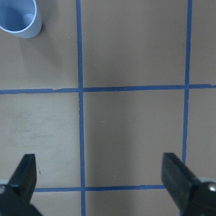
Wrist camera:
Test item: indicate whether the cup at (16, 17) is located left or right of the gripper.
left
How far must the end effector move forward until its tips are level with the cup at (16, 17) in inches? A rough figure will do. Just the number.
13
